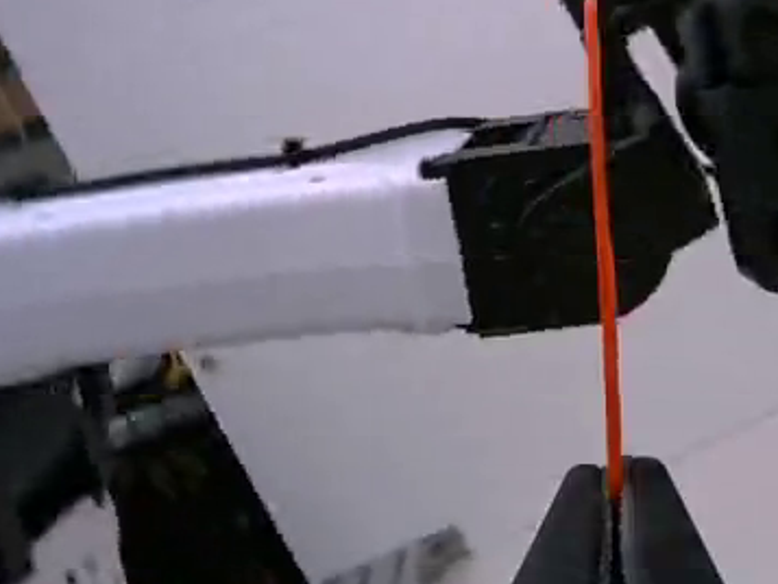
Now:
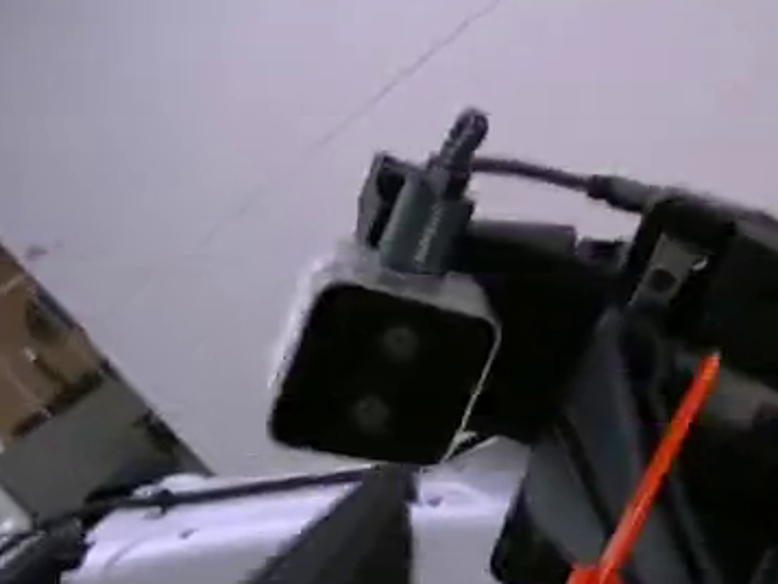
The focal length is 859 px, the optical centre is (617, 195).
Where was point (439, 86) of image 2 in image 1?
out of view
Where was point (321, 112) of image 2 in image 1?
out of view
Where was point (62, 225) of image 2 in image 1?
out of view
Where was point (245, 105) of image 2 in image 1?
out of view
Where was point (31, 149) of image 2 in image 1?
out of view
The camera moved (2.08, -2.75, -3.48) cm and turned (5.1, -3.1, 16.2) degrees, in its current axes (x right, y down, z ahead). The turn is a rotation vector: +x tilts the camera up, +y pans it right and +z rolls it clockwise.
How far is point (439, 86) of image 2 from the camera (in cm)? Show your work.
In image 1: out of view, so can't triangulate
Estimated depth ≈ 83.1 cm
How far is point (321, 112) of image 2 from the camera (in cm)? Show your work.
In image 1: out of view, so can't triangulate
Estimated depth ≈ 81.8 cm
